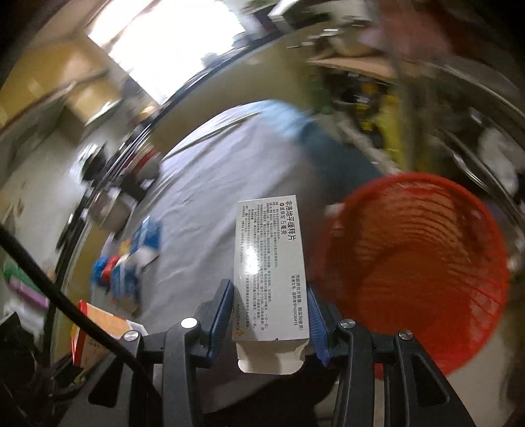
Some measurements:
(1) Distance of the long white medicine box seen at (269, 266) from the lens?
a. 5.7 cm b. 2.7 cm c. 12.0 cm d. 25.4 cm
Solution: c
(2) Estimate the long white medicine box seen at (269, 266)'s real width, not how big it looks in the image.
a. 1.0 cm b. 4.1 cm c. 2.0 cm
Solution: b
